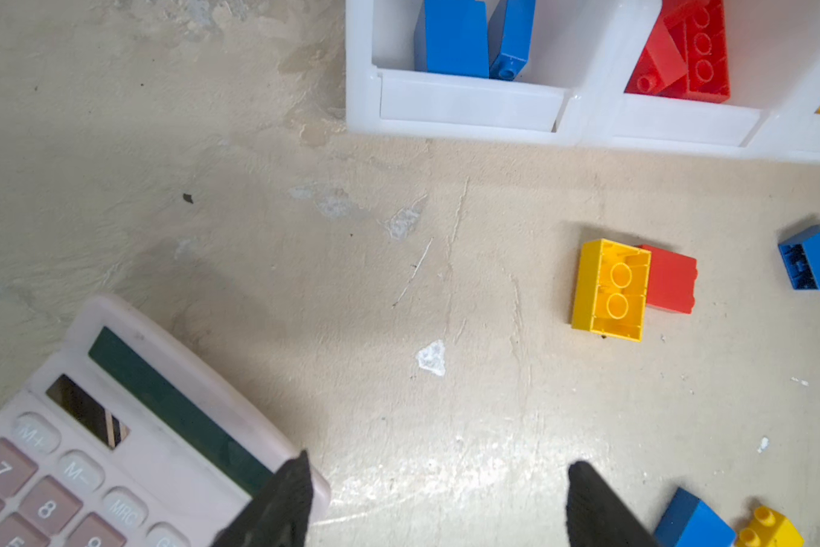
Prompt: If the red lego seen at (671, 267) slid a bit rightward in the camera's view, would the room between it and the gripper become larger or smaller? Answer in JSON.
Response: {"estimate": "larger"}

Prompt: If someone viewed this photo upside down, would the blue lego seen at (816, 254) look higher than the calculator to them? Answer in JSON.
Response: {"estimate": "no"}

Prompt: If the red lego seen at (671, 267) were reflected across the gripper in the camera view, which side of the gripper would it end up on, right or left? Answer in JSON.
Response: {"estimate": "left"}

Prompt: If two balls were rolled at equal speed straight from the camera, one to the calculator and one to the red lego seen at (671, 267), which object would be hit later, the red lego seen at (671, 267) or the calculator? Answer in JSON.
Response: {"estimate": "the red lego"}

Prompt: A robot reported the red lego seen at (671, 267) as the less distant object compared with the calculator. Was that report accurate? Answer in JSON.
Response: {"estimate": "no"}

Prompt: Supposing the image were spun a quarter turn twice, would the calculator lie to the left or right of the blue lego seen at (816, 254)? Answer in JSON.
Response: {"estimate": "right"}

